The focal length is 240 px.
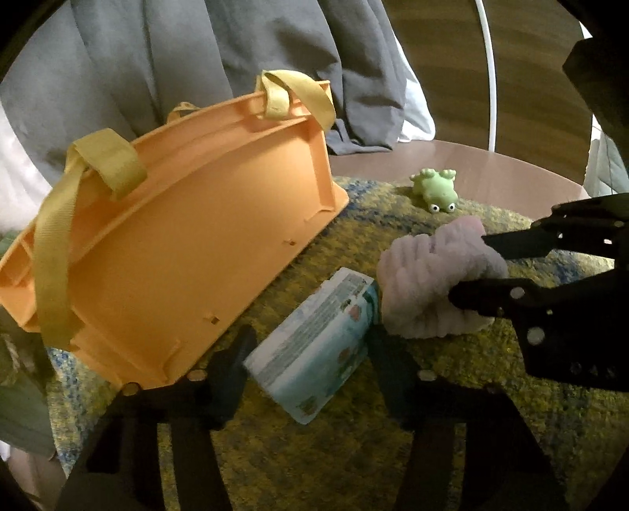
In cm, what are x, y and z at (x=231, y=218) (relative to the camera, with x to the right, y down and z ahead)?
(-5.4, -3.3, 15.6)

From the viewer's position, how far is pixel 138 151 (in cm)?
8.0

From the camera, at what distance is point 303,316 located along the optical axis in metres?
0.10

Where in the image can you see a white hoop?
[490,75]

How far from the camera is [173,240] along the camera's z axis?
12.3 cm

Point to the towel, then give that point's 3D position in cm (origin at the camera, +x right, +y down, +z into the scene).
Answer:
[429, 283], at (5.9, 0.8, 11.1)

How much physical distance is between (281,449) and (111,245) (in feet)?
0.45

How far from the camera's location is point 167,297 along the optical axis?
5.16 inches

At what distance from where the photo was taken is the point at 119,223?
0.278ft

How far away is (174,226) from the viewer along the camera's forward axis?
0.397 feet

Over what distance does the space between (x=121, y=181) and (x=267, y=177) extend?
0.11 m

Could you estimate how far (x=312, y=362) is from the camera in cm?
9.0

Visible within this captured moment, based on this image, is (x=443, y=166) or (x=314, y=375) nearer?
(x=314, y=375)

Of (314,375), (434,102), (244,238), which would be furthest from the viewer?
(434,102)

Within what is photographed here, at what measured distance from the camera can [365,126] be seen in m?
0.41

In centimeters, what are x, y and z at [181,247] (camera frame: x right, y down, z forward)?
(-7.8, -1.2, 13.0)

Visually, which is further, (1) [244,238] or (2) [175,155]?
(1) [244,238]

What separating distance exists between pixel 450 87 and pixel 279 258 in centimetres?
51.6

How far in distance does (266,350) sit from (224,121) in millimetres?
126
